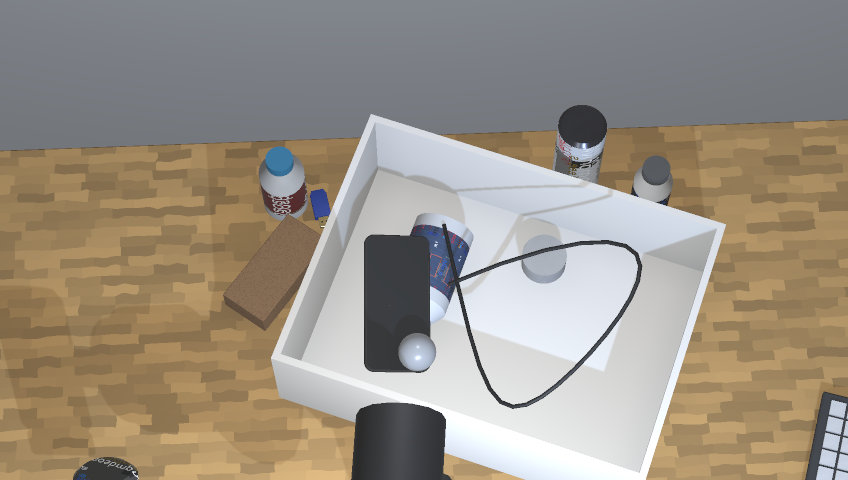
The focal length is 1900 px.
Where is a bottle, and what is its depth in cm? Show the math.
Pixel: (283, 184)
Edge pixels: (261, 186), (304, 179)
Apparent size = sqrt((304 - 261)^2 + (186 - 179)^2) = 44 px
Real size: about 4.7 cm
Distance from the camera = focal length * real size / apparent size = 1900 * 4.7 / 44 = 203.0 cm
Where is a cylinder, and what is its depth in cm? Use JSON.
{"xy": [546, 262], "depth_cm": 209.9}
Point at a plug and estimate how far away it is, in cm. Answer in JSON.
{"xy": [320, 206], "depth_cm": 214.7}
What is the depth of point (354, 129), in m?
2.94
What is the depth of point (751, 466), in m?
2.03
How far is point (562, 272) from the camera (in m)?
2.11
